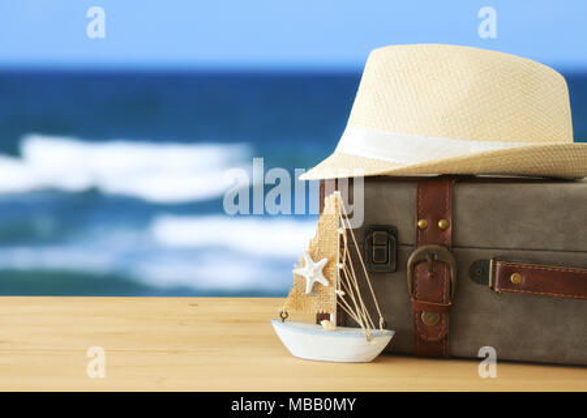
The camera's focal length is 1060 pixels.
<question>In the real world, how long is the suitcase latch?</question>
<answer>About 47mm</answer>
<question>Tell me how wide the metal clasp @ <429, 259> is.</question>
<answer>About 48mm</answer>
<question>The length of the white starfish is what?</question>
<answer>About 40mm</answer>
<question>In the real world, how wide is the suitcase latch?</question>
<answer>About 32mm</answer>
